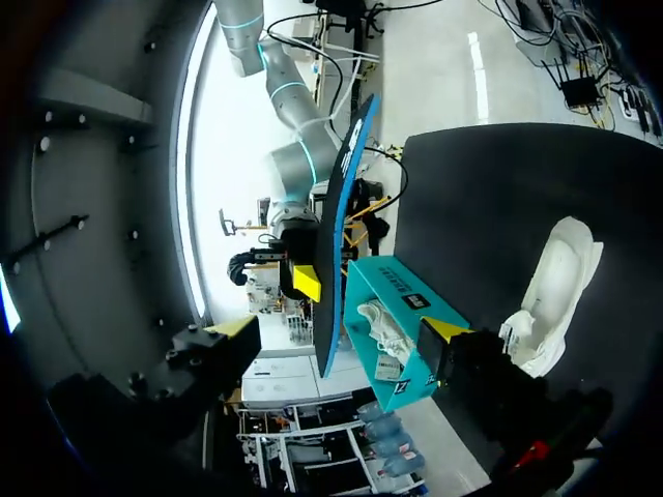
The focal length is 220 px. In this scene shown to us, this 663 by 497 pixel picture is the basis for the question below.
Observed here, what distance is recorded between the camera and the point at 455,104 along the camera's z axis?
117.1cm

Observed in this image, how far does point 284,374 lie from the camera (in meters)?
2.74

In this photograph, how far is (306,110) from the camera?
0.37 metres

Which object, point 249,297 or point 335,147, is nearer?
point 335,147

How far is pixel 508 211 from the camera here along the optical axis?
30.3 centimetres

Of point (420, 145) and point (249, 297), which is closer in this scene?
point (420, 145)

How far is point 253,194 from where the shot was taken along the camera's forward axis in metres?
2.83

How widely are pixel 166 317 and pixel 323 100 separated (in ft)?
13.80

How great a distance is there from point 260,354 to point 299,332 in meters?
0.78

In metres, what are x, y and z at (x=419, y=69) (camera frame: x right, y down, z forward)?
(0.733, -1.577, 1.441)

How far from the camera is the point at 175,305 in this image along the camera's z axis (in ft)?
8.69

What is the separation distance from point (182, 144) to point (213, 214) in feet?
3.73

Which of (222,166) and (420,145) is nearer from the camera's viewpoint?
(420,145)

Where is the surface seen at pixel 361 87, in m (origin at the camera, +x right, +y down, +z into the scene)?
(0.333, -2.348, 2.714)

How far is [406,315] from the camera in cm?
42.8

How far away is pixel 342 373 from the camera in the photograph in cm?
283.6

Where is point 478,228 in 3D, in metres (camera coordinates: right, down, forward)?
(0.284, -0.027, 0.382)

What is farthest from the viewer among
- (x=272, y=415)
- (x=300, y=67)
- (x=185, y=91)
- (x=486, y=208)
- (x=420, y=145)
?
(x=300, y=67)

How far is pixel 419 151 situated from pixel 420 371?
566 millimetres

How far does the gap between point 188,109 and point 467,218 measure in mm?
3217

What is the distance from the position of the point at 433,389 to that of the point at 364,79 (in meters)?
3.53

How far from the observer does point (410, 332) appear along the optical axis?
37.3 centimetres

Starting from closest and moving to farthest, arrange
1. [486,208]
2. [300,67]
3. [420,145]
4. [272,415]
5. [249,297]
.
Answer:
[486,208], [420,145], [272,415], [300,67], [249,297]
